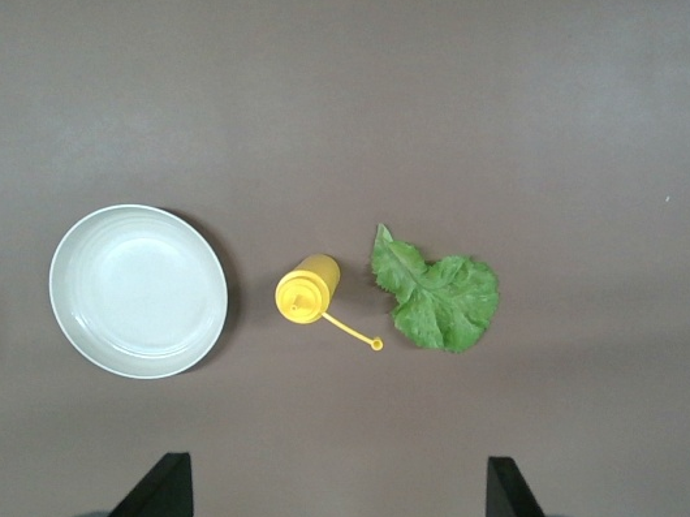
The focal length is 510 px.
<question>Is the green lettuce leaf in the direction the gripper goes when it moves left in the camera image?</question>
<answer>no</answer>
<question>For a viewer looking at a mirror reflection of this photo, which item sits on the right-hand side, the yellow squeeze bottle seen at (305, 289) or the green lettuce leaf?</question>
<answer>the yellow squeeze bottle</answer>
